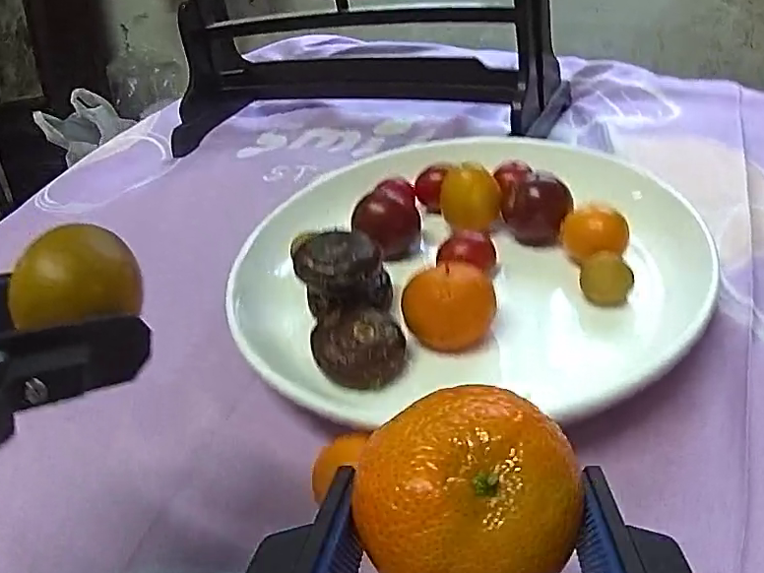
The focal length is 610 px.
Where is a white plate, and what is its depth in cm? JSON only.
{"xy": [568, 353], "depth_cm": 28.3}
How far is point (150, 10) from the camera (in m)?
1.26
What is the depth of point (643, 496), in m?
0.23
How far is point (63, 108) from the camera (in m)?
1.26
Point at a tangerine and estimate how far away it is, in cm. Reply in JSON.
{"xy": [465, 486], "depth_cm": 9.6}
